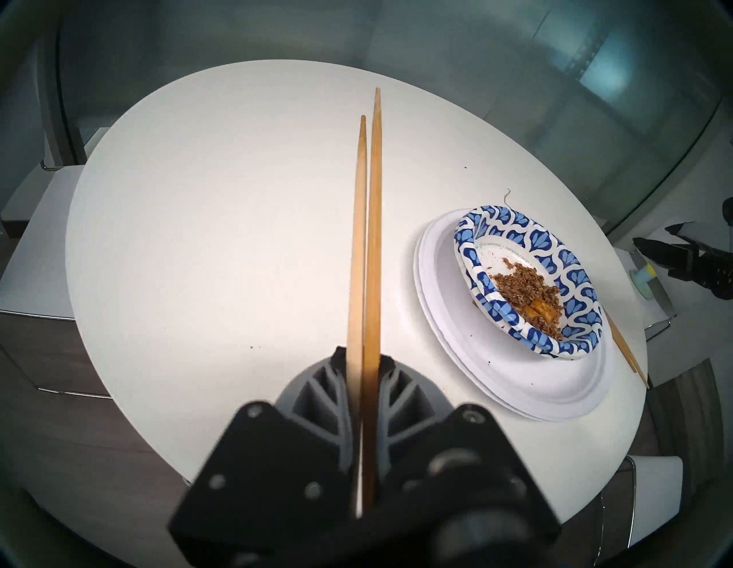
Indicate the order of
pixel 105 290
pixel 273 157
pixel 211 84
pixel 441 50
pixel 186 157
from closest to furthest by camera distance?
pixel 105 290 → pixel 186 157 → pixel 273 157 → pixel 211 84 → pixel 441 50

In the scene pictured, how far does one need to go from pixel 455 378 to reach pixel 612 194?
5.643 ft

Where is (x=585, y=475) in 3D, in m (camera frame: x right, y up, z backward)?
(0.211, -0.186, -0.214)

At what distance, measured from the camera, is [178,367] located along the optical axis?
17.6cm

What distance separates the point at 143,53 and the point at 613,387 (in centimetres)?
121.2

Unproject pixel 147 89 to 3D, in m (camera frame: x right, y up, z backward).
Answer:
(-0.633, 0.561, -0.653)

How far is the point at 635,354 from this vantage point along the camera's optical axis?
0.345 m

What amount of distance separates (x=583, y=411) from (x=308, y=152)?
427 mm

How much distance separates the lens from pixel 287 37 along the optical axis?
0.639 meters

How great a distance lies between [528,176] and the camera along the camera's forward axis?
57.1 centimetres

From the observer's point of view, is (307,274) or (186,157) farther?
(186,157)

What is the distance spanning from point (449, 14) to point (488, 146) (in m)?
0.421

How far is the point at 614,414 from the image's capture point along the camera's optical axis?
0.267m

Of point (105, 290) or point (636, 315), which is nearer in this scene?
point (105, 290)

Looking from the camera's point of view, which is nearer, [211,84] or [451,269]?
[451,269]

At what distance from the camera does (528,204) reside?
0.484 meters

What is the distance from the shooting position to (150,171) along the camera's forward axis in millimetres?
264

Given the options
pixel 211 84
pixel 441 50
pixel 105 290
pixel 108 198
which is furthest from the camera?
pixel 441 50

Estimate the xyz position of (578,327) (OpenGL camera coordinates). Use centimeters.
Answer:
(21.9, -4.6, -26.2)

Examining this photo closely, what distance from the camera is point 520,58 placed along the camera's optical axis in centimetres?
71.9

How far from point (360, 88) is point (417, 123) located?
15.3cm

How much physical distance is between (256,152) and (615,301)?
0.583 metres

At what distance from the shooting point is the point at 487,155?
0.558 meters
